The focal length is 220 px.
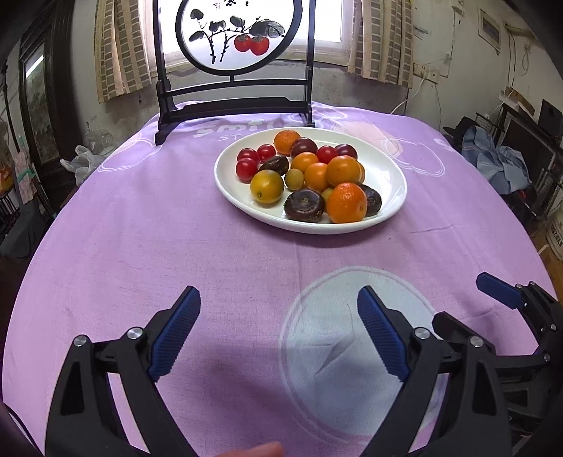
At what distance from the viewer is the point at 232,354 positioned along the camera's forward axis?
0.143 meters

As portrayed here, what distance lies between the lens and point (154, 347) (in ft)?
0.207

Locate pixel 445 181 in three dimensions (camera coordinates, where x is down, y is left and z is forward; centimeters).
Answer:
(-9.4, -31.4, 31.0)

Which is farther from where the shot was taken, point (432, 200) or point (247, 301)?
point (432, 200)

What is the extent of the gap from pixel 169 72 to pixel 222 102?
0.759 meters

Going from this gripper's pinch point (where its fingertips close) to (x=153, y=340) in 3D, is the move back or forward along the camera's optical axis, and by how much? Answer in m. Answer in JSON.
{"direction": "back", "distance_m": 0.064}

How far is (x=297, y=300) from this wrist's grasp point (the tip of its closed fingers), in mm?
54

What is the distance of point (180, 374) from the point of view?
128 mm

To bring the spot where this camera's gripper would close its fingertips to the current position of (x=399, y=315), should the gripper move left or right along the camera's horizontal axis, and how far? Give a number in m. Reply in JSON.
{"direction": "right", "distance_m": 0.055}

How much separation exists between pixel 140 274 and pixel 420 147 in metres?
0.566

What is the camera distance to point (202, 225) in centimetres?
23.1

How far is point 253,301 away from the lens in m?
0.175

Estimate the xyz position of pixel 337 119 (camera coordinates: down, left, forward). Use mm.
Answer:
(-276, -146, 466)

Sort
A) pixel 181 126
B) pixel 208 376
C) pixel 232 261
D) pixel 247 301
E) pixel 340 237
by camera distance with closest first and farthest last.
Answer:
1. pixel 208 376
2. pixel 247 301
3. pixel 232 261
4. pixel 340 237
5. pixel 181 126

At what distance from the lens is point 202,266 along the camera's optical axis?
19.6 cm

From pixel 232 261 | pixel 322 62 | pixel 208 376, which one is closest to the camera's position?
pixel 208 376

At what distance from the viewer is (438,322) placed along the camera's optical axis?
0.106m

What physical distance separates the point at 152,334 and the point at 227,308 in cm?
10.4

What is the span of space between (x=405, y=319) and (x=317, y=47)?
1.161 m

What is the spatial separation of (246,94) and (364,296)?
1.121 m

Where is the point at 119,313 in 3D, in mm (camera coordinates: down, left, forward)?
(77, 151, 154)

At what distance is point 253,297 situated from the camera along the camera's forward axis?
177 millimetres

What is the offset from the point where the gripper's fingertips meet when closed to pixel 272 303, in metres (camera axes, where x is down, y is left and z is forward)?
(0.025, 0.005, 0.044)

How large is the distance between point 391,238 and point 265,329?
0.555 feet

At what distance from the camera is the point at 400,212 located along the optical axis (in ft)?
0.834

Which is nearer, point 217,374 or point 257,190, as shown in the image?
point 217,374

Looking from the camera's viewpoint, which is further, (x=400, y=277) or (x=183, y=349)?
(x=400, y=277)
